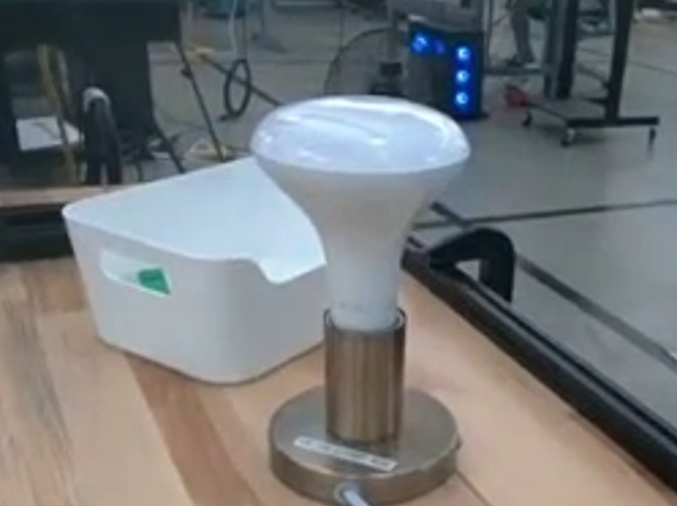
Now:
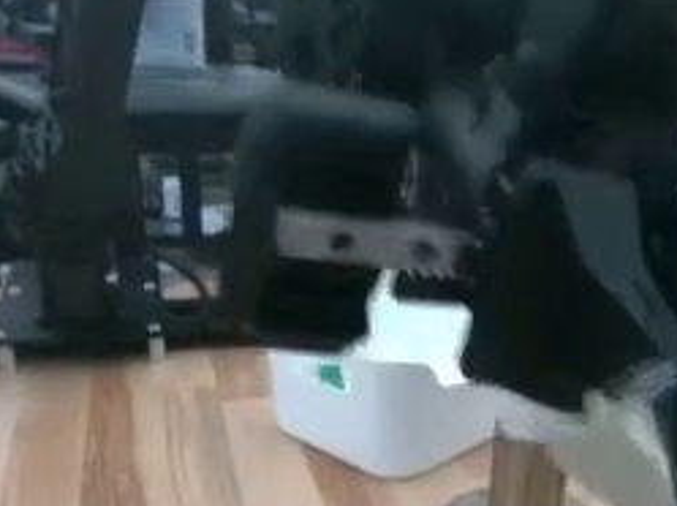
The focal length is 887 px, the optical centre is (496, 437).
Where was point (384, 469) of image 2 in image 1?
[217, 374]
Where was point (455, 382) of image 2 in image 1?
[285, 278]
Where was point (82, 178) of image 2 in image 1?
out of view
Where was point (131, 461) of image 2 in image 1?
out of view
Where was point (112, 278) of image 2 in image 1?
out of view
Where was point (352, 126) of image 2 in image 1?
moved
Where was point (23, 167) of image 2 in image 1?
out of view
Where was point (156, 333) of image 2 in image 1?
out of view
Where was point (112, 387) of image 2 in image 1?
out of view
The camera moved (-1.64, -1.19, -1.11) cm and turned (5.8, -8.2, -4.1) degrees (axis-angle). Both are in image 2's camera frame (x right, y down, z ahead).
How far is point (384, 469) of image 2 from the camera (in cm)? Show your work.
In image 1: (217, 374)
Lens distortion: small
Without the rotation = (217, 374) rotated by (-5.8, 8.2, 4.1) degrees = (354, 450)
Shift in x = 354 - 384 = -30 px
Pixels from centre = 354 - 496 = -142 px
Depth = (focal length * move right - pixels from centre * move ahead) / shift = (887 * (-1.64) - (-142) * (-1.11)) / (-30) = (-1454.68 - 157.62) / (-30) = -1612.3 / (-30) = 53.7 cm
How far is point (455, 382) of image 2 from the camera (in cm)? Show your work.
In image 1: (285, 278)
Lens distortion: small
Without the rotation = (285, 278) rotated by (-5.8, 8.2, 4.1) degrees = (426, 362)
Shift in x = 426 - 455 = -29 px
Pixels from centre = 426 - 496 = -70 px
Depth = (focal length * move right - pixels from centre * move ahead) / shift = (887 * (-1.64) - (-70) * (-1.11)) / (-29) = (-1454.68 - 77.7) / (-29) = -1532.38 / (-29) = 52.8 cm
